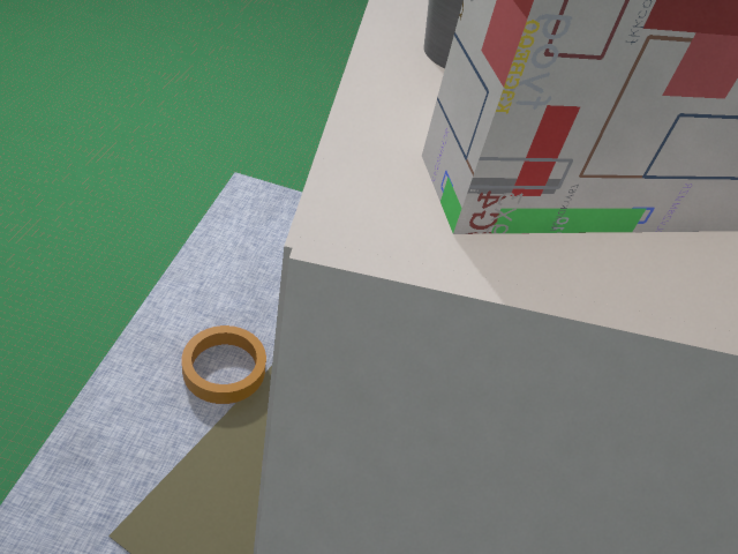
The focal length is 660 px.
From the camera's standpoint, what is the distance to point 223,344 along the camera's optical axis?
82.2cm

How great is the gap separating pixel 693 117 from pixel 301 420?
0.739ft

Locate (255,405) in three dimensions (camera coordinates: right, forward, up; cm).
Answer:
(-13.3, 76.9, -15.1)

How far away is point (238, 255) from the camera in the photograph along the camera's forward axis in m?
0.936

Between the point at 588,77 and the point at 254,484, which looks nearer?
the point at 588,77

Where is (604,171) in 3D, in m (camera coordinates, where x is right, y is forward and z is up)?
(0.097, 0.271, 0.044)

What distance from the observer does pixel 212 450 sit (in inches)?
28.40

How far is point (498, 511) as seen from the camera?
14.70 inches

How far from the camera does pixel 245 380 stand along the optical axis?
0.763 meters

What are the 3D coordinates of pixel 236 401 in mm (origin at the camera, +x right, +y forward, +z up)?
(-154, 767, -145)

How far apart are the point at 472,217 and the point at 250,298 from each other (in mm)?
645

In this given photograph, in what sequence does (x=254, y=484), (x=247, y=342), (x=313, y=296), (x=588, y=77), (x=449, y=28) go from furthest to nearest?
(x=247, y=342) > (x=254, y=484) > (x=449, y=28) > (x=313, y=296) > (x=588, y=77)

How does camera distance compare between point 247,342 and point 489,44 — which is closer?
point 489,44

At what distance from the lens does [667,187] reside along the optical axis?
28.5 cm

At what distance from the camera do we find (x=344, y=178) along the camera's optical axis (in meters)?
0.296

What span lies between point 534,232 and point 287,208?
2.516 feet

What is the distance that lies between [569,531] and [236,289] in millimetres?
607

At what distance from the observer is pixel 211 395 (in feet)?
2.464

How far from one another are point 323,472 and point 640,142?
0.779 ft

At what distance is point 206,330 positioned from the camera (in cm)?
80.3

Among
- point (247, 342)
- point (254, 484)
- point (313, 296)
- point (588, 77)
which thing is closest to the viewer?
point (588, 77)

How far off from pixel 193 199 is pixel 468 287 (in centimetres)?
206.5

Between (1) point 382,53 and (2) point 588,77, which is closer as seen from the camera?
(2) point 588,77
